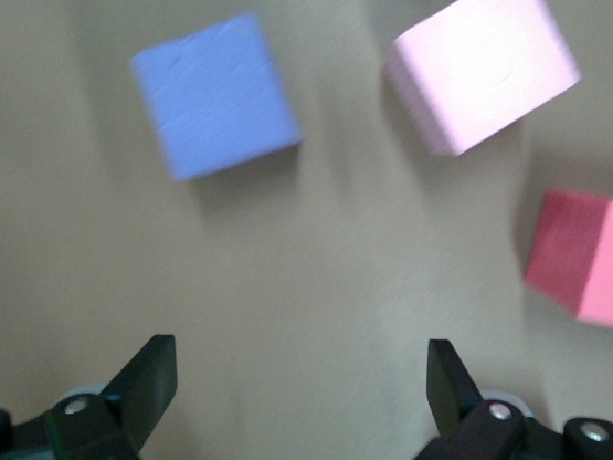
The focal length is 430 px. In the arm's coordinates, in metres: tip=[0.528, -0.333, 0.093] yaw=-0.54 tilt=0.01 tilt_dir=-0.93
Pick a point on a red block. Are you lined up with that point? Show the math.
Red block: at (608, 261)
Spot straight below the gripper: (311, 285)
Error right in the image ≈ 0.143 m
Error up in the image ≈ 0.028 m
Image right, in the arm's axes = (cos(yaw), sin(yaw)) = (cos(-0.54), sin(-0.54)) = (0.858, -0.514)
Image up, in the arm's axes = (-sin(yaw), cos(yaw)) = (0.514, 0.858)
Move = error right · image right + error up · image up = 0.143 · (0.858, -0.514) + 0.028 · (0.514, 0.858) = (0.137, -0.049) m
Goal = tip + move = (0.528, -0.333) + (0.137, -0.049) = (0.665, -0.382) m
Length of the move = √(0.137² + (-0.049)²) = 0.145 m
Lined up (within 0.02 m)? 0.145 ≥ 0.02, so no
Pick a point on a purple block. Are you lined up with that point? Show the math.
Purple block: at (214, 95)
Spot straight below the gripper: (311, 285)
Error right in the image ≈ -0.040 m
Error up in the image ≈ 0.107 m
Image right, in the arm's axes = (cos(yaw), sin(yaw)) = (cos(-0.54), sin(-0.54)) = (0.858, -0.514)
Image up, in the arm's axes = (-sin(yaw), cos(yaw)) = (0.514, 0.858)
Move = error right · image right + error up · image up = -0.040 · (0.858, -0.514) + 0.107 · (0.514, 0.858) = (0.021, 0.112) m
Goal = tip + move = (0.528, -0.333) + (0.021, 0.112) = (0.549, -0.221) m
Length of the move = √(0.021² + 0.112²) = 0.114 m
Lined up (within 0.02 m)? 0.114 ≥ 0.02, so no
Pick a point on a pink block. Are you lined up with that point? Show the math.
Pink block: at (486, 56)
Spot straight below the gripper: (311, 285)
Error right in the image ≈ 0.083 m
Error up in the image ≈ 0.122 m
Image right, in the arm's axes = (cos(yaw), sin(yaw)) = (cos(-0.54), sin(-0.54)) = (0.858, -0.514)
Image up, in the arm's axes = (-sin(yaw), cos(yaw)) = (0.514, 0.858)
Move = error right · image right + error up · image up = 0.083 · (0.858, -0.514) + 0.122 · (0.514, 0.858) = (0.134, 0.062) m
Goal = tip + move = (0.528, -0.333) + (0.134, 0.062) = (0.662, -0.271) m
Length of the move = √(0.134² + 0.062²) = 0.148 m
Lined up (within 0.02 m)? 0.148 ≥ 0.02, so no
